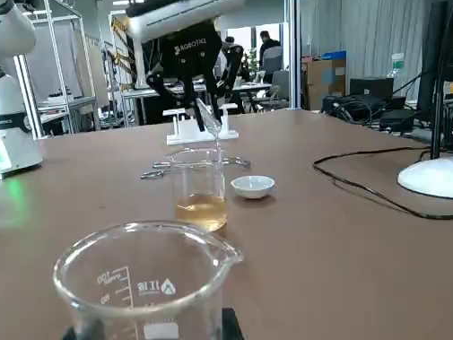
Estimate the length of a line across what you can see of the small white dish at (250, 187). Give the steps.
Physical size: about 6.0 cm
Opposite edges: (233, 187), (273, 187)
Apparent size = 273 - 233 = 40 px
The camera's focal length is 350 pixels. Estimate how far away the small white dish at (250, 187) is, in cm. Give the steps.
Depth = focal length * physical size / apparent size = 350 * 6.0 / 40 = 52.5 cm
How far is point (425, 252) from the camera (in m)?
0.360
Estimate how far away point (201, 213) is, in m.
0.451
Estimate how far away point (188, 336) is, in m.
0.120
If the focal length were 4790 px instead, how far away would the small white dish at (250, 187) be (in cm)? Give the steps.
Depth = focal length * physical size / apparent size = 4790 * 6.0 / 40 = 718.5 cm
